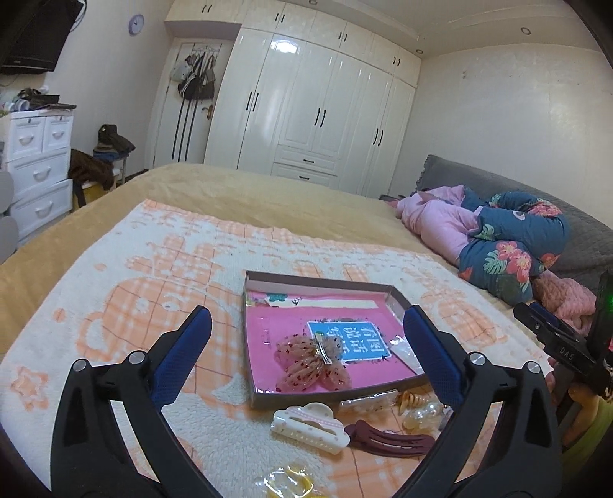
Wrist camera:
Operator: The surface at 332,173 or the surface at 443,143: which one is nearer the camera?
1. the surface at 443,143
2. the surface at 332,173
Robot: 1. the surface at 443,143
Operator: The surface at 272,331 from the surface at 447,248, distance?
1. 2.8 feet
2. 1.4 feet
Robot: 1. 2.8 feet
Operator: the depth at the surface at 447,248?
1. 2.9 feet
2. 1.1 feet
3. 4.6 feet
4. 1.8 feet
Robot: 1. 2.9 feet
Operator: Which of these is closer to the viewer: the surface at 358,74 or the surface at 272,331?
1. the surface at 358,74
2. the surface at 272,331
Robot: 2. the surface at 272,331
